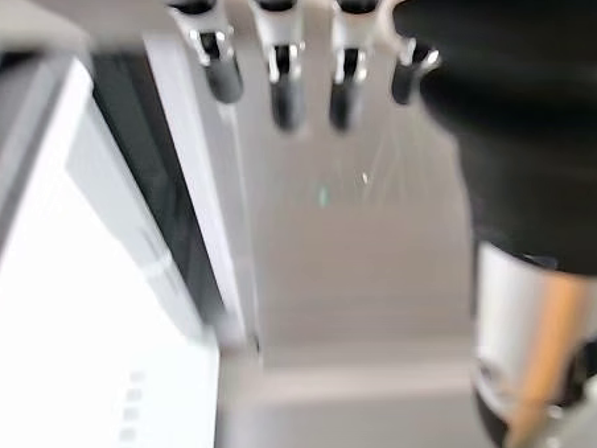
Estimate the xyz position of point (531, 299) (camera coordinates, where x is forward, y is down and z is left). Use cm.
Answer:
(8.2, 1.6, -4.8)

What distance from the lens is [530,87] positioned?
0.058 meters

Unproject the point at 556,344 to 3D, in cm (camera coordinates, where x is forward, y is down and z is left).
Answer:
(8.5, 2.6, -5.6)

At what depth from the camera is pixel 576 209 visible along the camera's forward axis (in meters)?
0.065

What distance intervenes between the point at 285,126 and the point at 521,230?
0.156 meters

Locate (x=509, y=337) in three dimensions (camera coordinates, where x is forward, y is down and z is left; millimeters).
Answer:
(91, 26, -48)

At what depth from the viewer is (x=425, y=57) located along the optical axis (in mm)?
151

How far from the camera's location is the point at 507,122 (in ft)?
0.204

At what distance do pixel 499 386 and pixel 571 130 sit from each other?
0.071 m

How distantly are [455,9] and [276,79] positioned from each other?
134 millimetres

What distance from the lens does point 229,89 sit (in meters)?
0.176

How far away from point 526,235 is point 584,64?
0.033 meters

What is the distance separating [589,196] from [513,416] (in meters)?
0.069

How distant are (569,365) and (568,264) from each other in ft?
0.096

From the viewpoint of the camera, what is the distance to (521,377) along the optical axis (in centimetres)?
9.5

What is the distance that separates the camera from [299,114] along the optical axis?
207 mm

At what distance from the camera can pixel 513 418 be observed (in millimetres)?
104

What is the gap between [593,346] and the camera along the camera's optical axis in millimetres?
83
